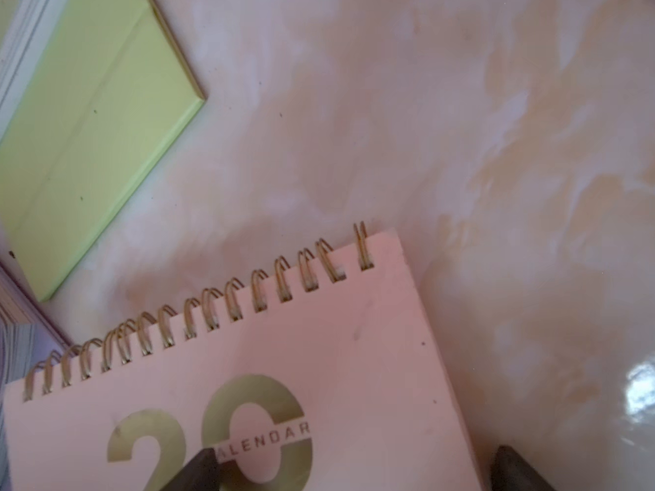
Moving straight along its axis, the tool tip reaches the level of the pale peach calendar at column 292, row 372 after 0.011 meters.
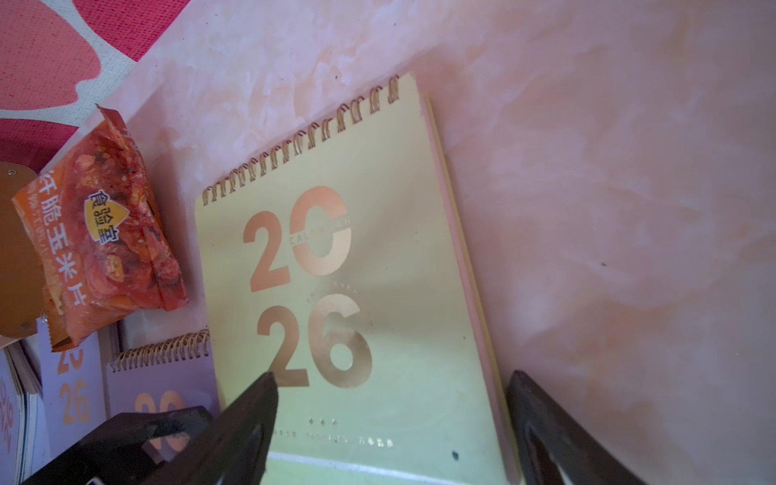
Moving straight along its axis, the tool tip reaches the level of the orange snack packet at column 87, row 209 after 0.090 meters.
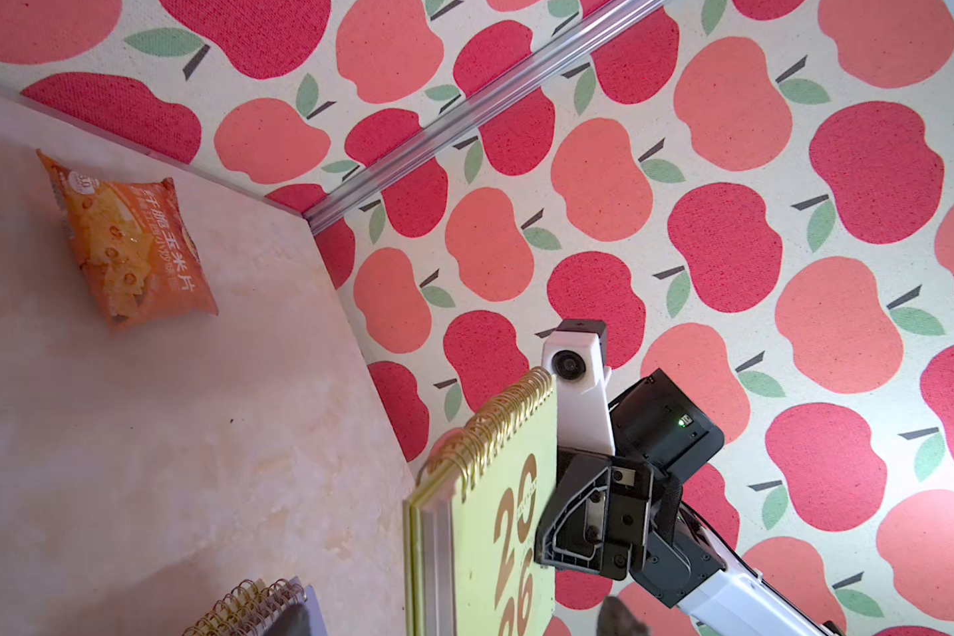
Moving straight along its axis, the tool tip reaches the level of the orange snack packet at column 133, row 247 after 0.308 meters.
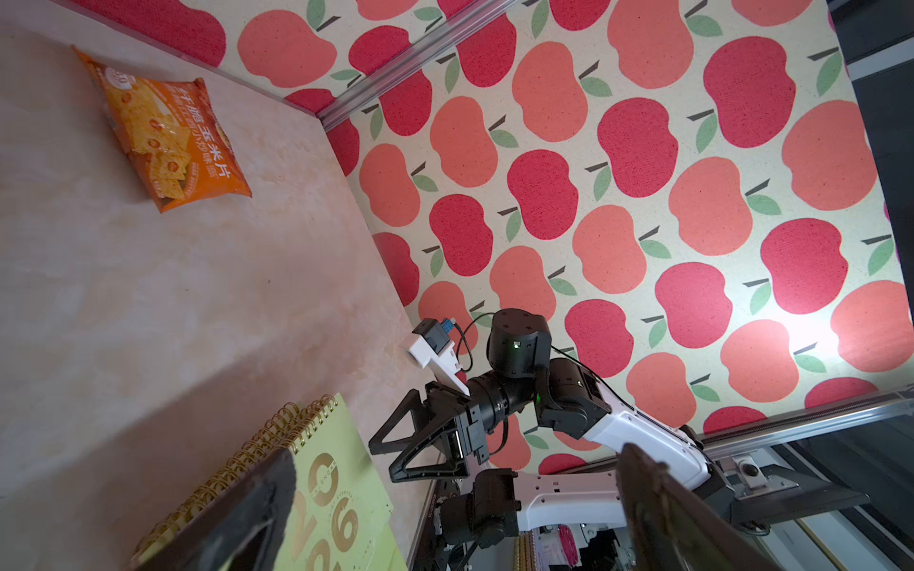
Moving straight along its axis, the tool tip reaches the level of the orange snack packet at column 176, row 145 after 0.273 meters.
